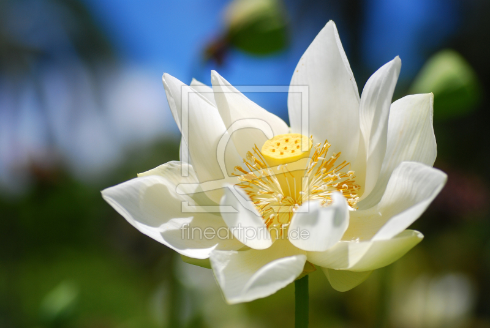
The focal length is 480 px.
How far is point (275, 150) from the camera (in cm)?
28.8
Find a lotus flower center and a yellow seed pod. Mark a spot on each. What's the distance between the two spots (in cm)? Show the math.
Lotus flower center: pixel (293, 177), depth ≈ 30.1 cm
Yellow seed pod: pixel (286, 149), depth ≈ 28.5 cm
Gap across the image ≈ 1.8 cm
Depth gap = 30.1 − 28.5 = 1.6 cm
Distance = √(gap across the image² + depth gap²) = √(1.8² + 1.6²) = 2.4 cm
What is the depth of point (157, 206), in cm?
26.3
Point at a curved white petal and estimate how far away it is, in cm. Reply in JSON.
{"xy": [326, 94], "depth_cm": 29.3}
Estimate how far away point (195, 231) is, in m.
0.269
